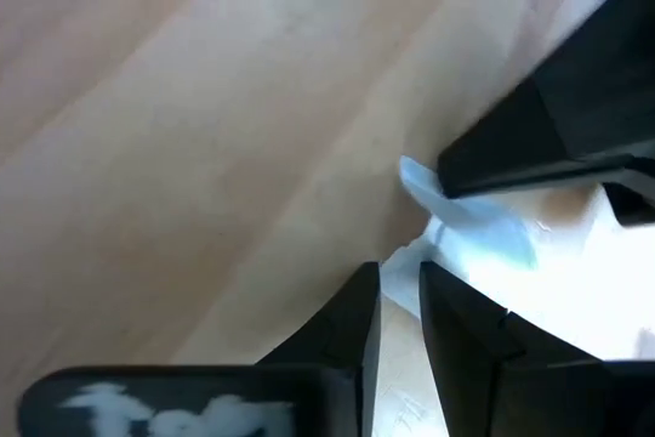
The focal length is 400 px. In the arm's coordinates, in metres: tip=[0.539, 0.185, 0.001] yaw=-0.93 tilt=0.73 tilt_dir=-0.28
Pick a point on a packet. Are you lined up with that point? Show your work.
Packet: at (406, 257)
Where the gripper would land, going straight down: (395, 283)
Gap right in the image ≈ 0.004 m
Gap up in the image ≈ 0.007 m
Image right, in the arm's axes = (cos(yaw), sin(yaw)) = (cos(-0.93), sin(-0.93)) = (0.598, -0.802)
Image up, in the arm's axes = (-sin(yaw), cos(yaw)) = (0.802, 0.598)
Move = gap right × image right + gap up × image up = 0.004 × (0.598, -0.802) + 0.007 × (0.802, 0.598) = (0.008, 0.001) m
Goal = tip + move = (0.539, 0.185) + (0.008, 0.001) = (0.547, 0.186) m
Length of the move = √(0.008² + 0.001²) = 0.008 m
Lined up (within 0.02 m)? 0.008 < 0.02, so yes
